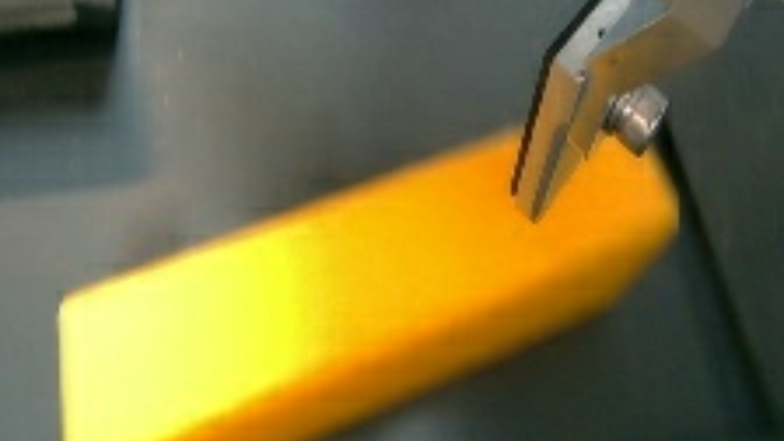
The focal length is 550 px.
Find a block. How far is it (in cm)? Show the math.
Position in the image: (187, 372)
Endpoints: (65, 420), (671, 192)
Size in pixels = √((671 - 65)² + (420 - 192)²) = 647 px
True size ≈ 14.9 cm
Distance = focal length × true size / size in pixels = 550 × 14.9 / 647 = 12.7 cm
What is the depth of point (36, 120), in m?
0.198
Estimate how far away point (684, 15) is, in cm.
9.2
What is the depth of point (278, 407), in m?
0.122
